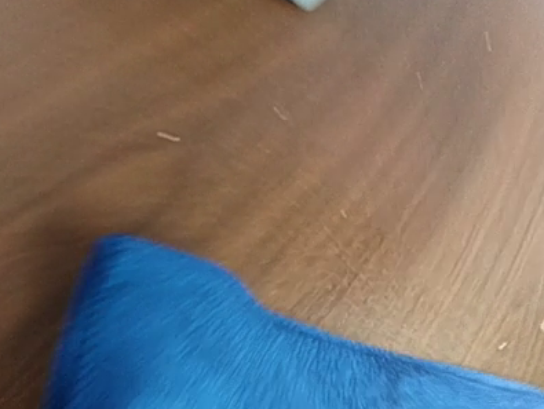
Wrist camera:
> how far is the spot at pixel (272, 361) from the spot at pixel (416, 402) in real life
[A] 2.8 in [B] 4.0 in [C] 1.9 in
A
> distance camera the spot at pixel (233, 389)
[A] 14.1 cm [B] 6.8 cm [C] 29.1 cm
A
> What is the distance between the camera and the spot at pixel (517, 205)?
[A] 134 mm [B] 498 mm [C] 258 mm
C
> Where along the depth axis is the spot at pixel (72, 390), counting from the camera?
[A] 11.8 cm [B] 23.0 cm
A
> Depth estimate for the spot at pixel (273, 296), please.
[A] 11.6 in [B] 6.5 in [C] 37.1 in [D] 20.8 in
B
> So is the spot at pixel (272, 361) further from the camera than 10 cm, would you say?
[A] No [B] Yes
B
